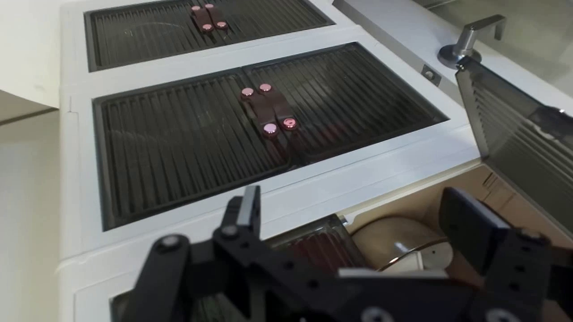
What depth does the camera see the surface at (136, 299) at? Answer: 3.3 inches.
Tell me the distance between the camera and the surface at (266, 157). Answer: 14.2 inches.
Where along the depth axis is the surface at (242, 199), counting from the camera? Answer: 5.7 inches.
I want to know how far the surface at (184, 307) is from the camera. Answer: 3.5 inches.
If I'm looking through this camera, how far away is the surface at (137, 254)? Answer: 11.1 inches.
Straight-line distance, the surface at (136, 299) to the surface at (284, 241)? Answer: 8.4 inches.
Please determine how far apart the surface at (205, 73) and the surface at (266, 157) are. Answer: 7.2 inches.
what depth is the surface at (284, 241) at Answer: 11.5 inches.
